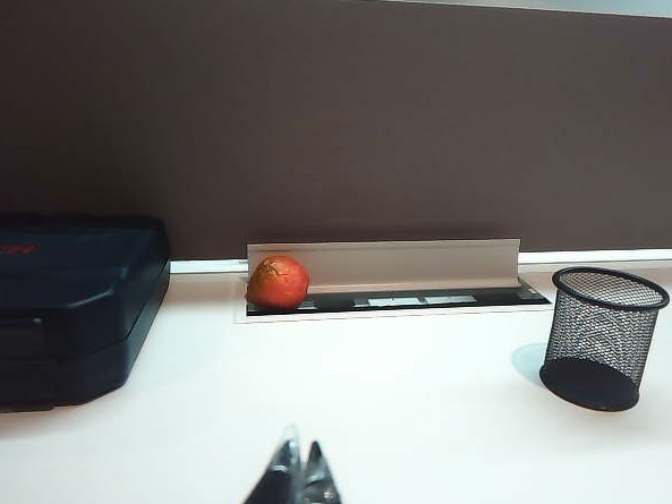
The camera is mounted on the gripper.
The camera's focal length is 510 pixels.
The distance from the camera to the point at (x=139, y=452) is 371 millimeters.
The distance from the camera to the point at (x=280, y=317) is 579 millimeters.
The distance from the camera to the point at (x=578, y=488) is 344 millimeters.
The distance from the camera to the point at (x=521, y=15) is 627 millimeters.
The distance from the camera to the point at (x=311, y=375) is 469 millimeters.
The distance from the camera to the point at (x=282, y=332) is 549 millimeters.
